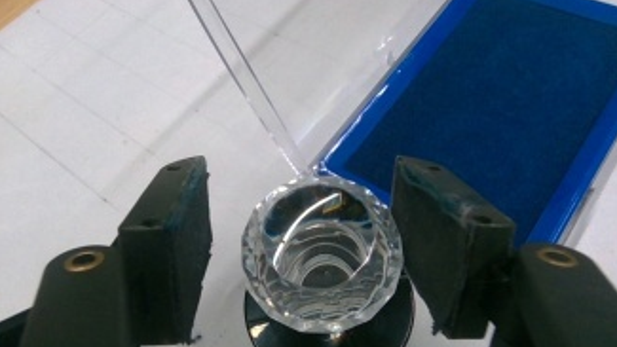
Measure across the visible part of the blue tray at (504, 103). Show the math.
Real size: about 8.1 cm
Opposite edges: (417, 47), (604, 156)
Apparent size = sqrt((604 - 417)^2 + (156 - 47)^2) = 216 px
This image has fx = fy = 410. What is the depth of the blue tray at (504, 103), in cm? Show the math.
Depth = focal length * real size / apparent size = 410 * 8.1 / 216 = 15.4 cm
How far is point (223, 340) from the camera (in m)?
0.148
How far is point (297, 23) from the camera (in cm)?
21.5
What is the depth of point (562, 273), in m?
0.071
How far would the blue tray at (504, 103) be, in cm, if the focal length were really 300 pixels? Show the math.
Depth = focal length * real size / apparent size = 300 * 8.1 / 216 = 11.2 cm
